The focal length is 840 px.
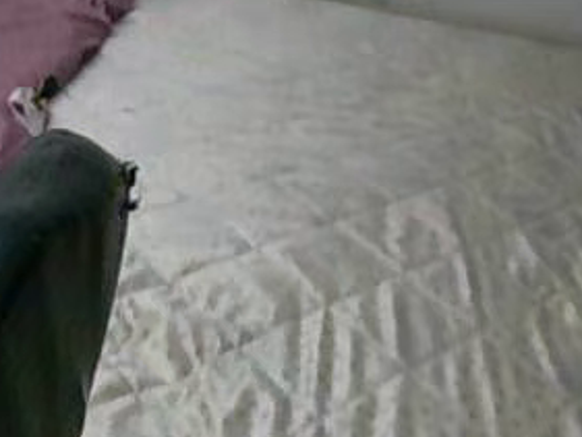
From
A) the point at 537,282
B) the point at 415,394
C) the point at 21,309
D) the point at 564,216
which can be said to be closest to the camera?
the point at 21,309

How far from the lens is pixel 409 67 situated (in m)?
1.18

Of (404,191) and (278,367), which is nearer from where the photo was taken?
(278,367)

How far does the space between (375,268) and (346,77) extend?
41.0cm

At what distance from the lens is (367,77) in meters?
1.13

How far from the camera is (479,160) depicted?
0.98 m

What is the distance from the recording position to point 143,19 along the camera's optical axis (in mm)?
1156

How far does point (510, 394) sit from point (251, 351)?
0.683 feet

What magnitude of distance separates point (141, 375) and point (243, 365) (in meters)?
0.08

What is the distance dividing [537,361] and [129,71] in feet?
1.94

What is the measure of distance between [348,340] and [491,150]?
0.41 metres

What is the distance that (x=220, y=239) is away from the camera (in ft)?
2.56

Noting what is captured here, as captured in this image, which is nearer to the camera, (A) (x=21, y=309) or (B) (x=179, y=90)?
(A) (x=21, y=309)

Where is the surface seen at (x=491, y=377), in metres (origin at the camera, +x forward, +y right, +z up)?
(0.684, 0.163, -0.128)

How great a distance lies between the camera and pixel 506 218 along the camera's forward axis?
885 mm

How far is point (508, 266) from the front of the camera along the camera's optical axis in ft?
2.67

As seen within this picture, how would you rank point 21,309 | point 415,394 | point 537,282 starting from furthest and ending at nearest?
point 537,282 → point 415,394 → point 21,309

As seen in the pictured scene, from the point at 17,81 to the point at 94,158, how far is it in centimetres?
86.0

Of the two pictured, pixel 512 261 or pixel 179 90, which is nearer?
pixel 512 261

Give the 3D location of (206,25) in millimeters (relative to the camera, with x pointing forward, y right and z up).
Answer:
(1174, -119, 272)

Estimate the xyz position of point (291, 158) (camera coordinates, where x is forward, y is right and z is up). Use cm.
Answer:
(91.7, 0.1, 6.6)

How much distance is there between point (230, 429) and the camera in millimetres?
602

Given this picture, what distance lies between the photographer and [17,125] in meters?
0.84
